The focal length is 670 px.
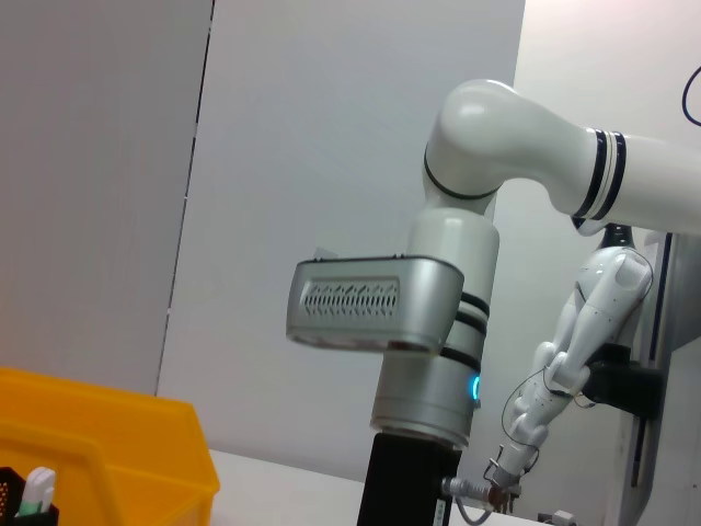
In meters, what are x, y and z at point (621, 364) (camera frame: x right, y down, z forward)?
(0.768, 0.273, 1.859)

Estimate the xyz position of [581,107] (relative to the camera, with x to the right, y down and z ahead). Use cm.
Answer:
(84.6, -56.3, 239.7)

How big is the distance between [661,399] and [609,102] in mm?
1105

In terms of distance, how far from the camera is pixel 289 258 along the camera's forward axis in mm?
849

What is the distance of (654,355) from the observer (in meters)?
1.851

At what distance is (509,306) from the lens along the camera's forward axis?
97.34 inches

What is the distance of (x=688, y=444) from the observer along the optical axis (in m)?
1.791

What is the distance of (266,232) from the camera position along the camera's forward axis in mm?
853

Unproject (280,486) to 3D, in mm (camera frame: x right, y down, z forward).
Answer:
(-69, 244, 743)

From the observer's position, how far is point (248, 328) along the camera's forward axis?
0.854 metres

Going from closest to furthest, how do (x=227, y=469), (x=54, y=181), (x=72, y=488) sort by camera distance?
(x=72, y=488) < (x=54, y=181) < (x=227, y=469)

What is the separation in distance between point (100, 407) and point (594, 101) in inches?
88.47

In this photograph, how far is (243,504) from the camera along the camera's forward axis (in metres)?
0.671

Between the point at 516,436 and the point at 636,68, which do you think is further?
the point at 636,68

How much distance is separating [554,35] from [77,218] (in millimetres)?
2154

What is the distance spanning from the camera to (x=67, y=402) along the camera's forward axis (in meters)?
0.558

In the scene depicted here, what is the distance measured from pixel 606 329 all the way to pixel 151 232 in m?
1.380

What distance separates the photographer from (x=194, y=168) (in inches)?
34.12

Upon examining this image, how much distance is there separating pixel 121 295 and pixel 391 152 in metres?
0.365

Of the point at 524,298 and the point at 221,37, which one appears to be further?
the point at 524,298

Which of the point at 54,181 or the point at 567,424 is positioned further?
the point at 567,424

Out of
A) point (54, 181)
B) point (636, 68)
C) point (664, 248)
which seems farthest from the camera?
point (636, 68)

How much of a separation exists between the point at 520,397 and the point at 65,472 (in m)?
1.775
